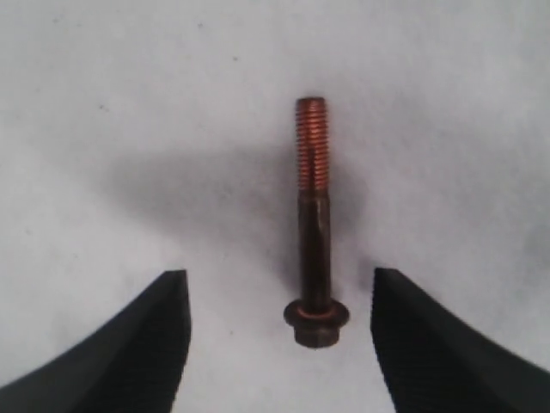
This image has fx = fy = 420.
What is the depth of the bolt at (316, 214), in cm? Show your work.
Physical size ~ 7.5 cm
Edges: (316, 97), (316, 348)
Apparent size = 348 - 97 = 251 px
Depth = focal length * physical size / apparent size = 420 * 7.5 / 251 = 12.5 cm
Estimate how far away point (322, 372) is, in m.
0.154
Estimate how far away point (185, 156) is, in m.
0.148
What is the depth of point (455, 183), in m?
0.126
